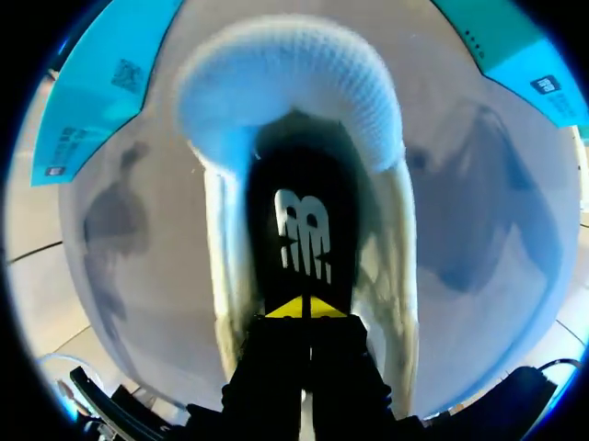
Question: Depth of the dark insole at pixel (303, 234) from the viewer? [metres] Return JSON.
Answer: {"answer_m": 0.104}

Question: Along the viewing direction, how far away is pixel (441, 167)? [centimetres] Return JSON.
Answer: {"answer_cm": 12.9}

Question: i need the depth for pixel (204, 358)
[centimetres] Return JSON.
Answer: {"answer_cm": 18.4}

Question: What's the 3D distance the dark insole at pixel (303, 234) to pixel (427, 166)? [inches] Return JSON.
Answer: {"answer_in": 4.5}

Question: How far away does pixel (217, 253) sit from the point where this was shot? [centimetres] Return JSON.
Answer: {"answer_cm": 6.7}

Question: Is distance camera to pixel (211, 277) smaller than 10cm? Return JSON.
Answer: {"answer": false}

